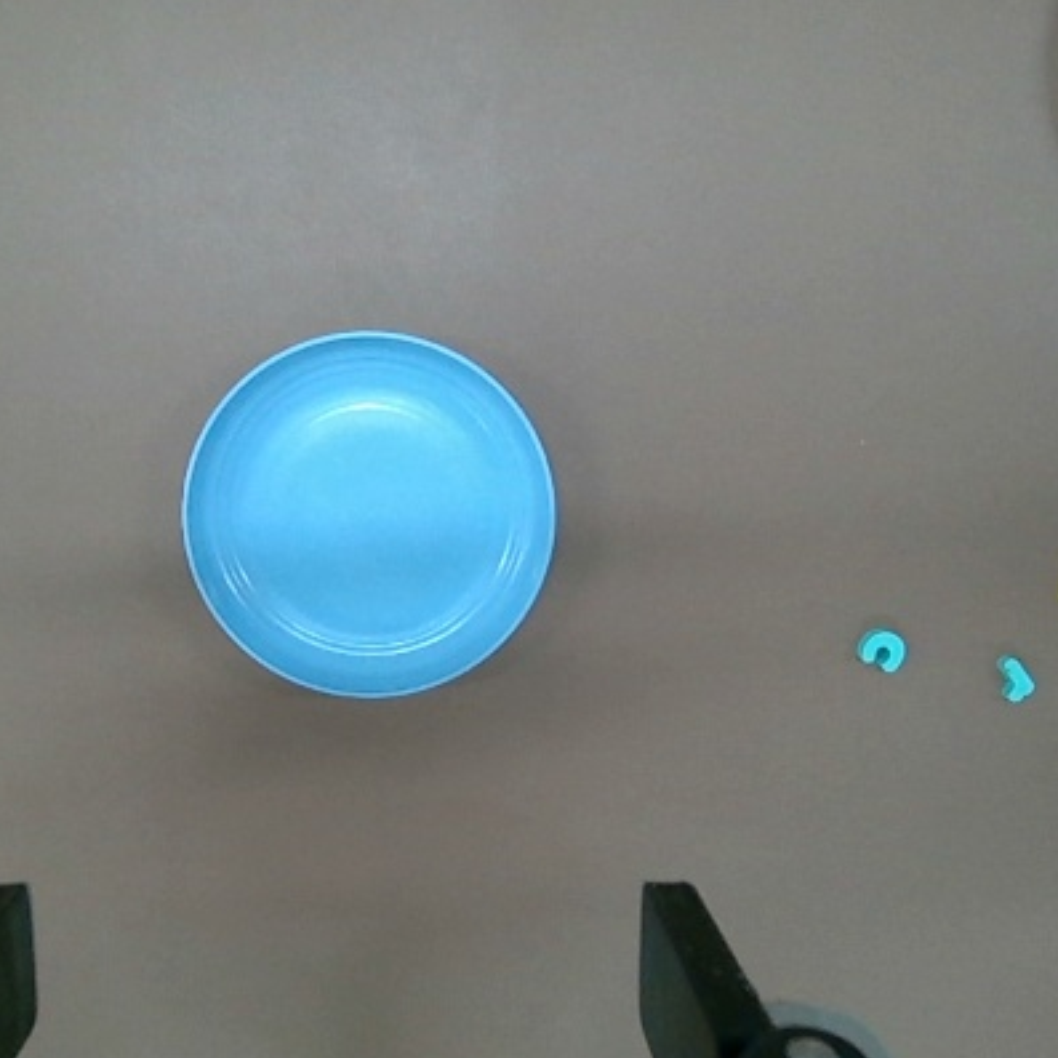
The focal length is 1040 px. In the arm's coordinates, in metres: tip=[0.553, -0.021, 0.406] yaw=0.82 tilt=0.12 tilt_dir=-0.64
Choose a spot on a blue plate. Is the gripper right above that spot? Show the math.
Blue plate: at (371, 502)
Where the gripper would land: (376, 478)
Error right in the picture ≈ -0.003 m
Error up in the picture ≈ -0.013 m
Picture right, in the arm's axes = (cos(yaw), sin(yaw)) = (cos(0.82), sin(0.82)) = (0.682, 0.731)
Picture up, in the arm's axes = (-sin(yaw), cos(yaw)) = (-0.731, 0.682)
Move = error right * picture right + error up * picture up = -0.003 * (0.682, 0.731) + (-0.013) * (-0.731, 0.682) = (0.007, -0.011) m
Target = tip + move = (0.553, -0.021) + (0.007, -0.011) = (0.560, -0.032) m
Length of the move = sqrt(0.007^2 + (-0.011)^2) = 0.013 m
Lined up (within 0.02 m)? 0.013 < 0.02, so yes
